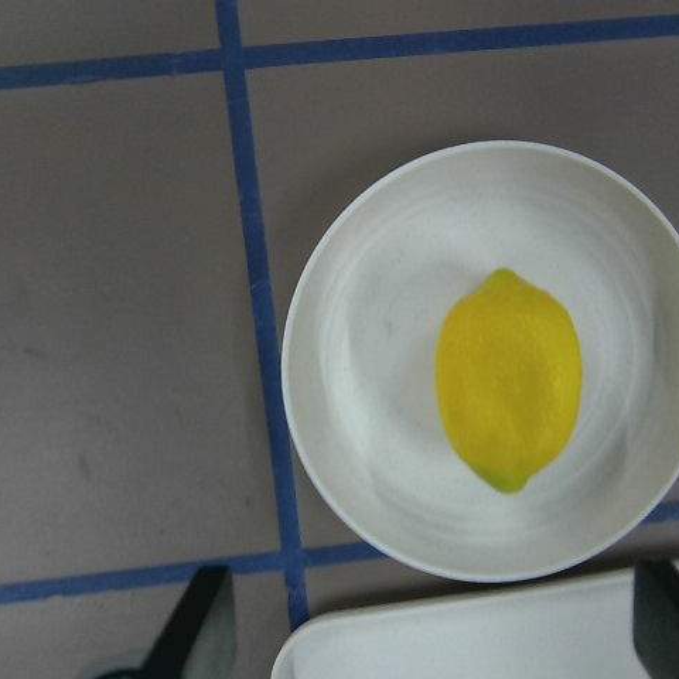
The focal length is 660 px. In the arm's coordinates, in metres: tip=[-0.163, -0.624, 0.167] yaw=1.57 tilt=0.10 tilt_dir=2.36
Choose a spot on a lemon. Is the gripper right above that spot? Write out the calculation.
Lemon: at (508, 367)
Spot straight below the gripper: (383, 447)
Error right in the image ≈ 0.047 m
Error up in the image ≈ 0.042 m
Image right, in the arm's axes = (cos(yaw), sin(yaw)) = (cos(1.57), sin(1.57)) = (0.001, 1.000)
Image up, in the arm's axes = (-sin(yaw), cos(yaw)) = (-1.000, 0.001)
Move = error right × image right + error up × image up = 0.047 × (0.001, 1.000) + 0.042 × (-1.000, 0.001) = (-0.042, 0.047) m
Target = tip + move = (-0.163, -0.624) + (-0.042, 0.047) = (-0.205, -0.577) m
Distance to move = √((-0.042)² + 0.047²) = 0.063 m
Lined up (within 0.02 m)? 0.063 ≥ 0.02, so no
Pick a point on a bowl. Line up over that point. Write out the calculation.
Bowl: at (467, 211)
Spot straight below the gripper: (383, 447)
Error right in the image ≈ 0.042 m
Error up in the image ≈ 0.112 m
Image right, in the arm's axes = (cos(yaw), sin(yaw)) = (cos(1.57), sin(1.57)) = (0.001, 1.000)
Image up, in the arm's axes = (-sin(yaw), cos(yaw)) = (-1.000, 0.001)
Move = error right × image right + error up × image up = 0.042 × (0.001, 1.000) + 0.112 × (-1.000, 0.001) = (-0.112, 0.042) m
Target = tip + move = (-0.163, -0.624) + (-0.112, 0.042) = (-0.275, -0.582) m
Distance to move = √((-0.112)² + 0.042²) = 0.120 m
Lined up already (within 0.02 m)? 0.120 ≥ 0.02, so no
